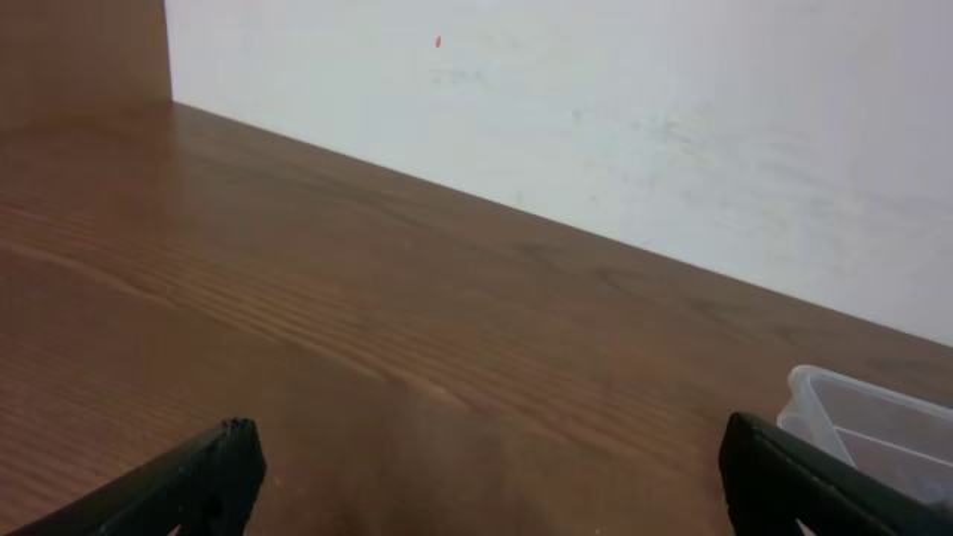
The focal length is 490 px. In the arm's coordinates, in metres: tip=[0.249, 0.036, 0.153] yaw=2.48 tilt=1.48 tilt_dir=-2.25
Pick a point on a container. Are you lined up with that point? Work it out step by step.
Container: pixel (879, 429)
Where the gripper would land if lowered vertically: below the image
Offset right in the image ≈ 0.267 m
Offset up in the image ≈ 0.131 m
Image right, in the arm's axes = (cos(yaw), sin(yaw)) = (cos(2.48), sin(2.48)) = (-0.789, 0.614)
Image up, in the arm's axes = (-sin(yaw), cos(yaw)) = (-0.614, -0.789)
Move = offset right · image right + offset up · image up = 0.267 · (-0.789, 0.614) + 0.131 · (-0.614, -0.789) = (-0.291, 0.061) m
New position = tip + move = (0.249, 0.036) + (-0.291, 0.061) = (-0.042, 0.097) m
Length of the move = √((-0.291)² + 0.061²) = 0.297 m
Lined up (within 0.02 m)? 0.297 ≥ 0.02, so no
